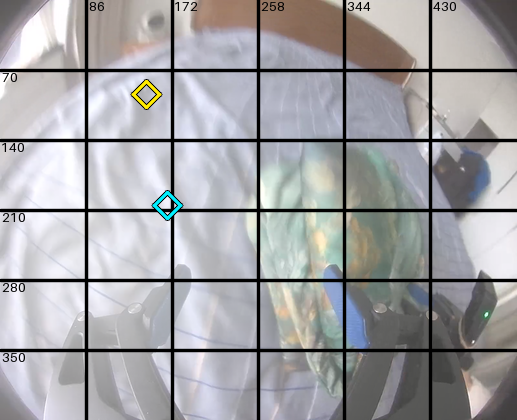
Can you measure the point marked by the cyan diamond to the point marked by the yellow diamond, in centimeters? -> 32.0
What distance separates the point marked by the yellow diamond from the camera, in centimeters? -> 35.2
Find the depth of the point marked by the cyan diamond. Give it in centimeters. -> 24.5
